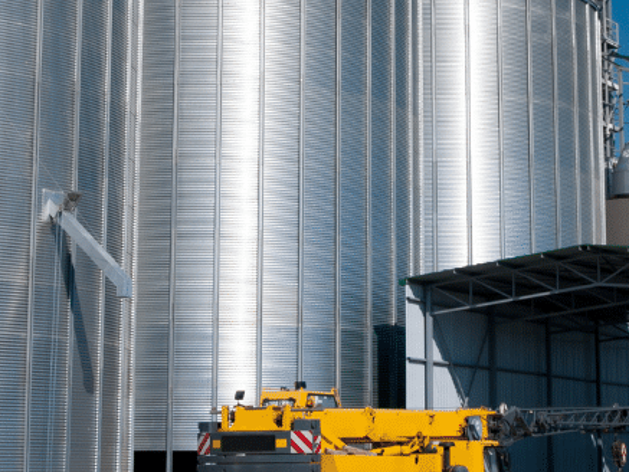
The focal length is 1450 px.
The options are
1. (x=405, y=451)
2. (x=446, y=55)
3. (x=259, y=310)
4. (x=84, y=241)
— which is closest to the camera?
(x=405, y=451)

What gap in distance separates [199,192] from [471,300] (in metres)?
9.59

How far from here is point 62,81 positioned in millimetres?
32286

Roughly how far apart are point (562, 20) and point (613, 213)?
12.4m

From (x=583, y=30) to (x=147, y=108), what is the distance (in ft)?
66.5

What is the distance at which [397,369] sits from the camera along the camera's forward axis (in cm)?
4290

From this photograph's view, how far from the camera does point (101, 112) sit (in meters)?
33.6

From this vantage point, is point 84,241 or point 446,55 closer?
point 84,241

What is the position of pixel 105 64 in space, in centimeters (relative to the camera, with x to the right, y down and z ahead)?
(-486, -402, 3384)

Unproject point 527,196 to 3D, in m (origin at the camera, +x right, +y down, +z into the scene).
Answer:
(7.23, -1.34, 48.75)

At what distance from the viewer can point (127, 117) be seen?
1377 inches

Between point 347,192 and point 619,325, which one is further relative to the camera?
point 619,325

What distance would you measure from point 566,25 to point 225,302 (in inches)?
786

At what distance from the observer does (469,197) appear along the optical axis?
157 ft

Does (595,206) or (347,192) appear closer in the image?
(347,192)

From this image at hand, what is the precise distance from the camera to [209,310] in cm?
3804

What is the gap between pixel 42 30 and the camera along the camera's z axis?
31.8 metres

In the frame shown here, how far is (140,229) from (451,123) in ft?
45.8

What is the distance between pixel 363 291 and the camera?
41002mm

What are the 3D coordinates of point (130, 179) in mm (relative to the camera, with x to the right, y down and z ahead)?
(-4433, -1387, 35195)

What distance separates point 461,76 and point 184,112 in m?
13.5

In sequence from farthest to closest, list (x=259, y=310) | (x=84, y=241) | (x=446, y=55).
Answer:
1. (x=446, y=55)
2. (x=259, y=310)
3. (x=84, y=241)

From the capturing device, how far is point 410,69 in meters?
44.8
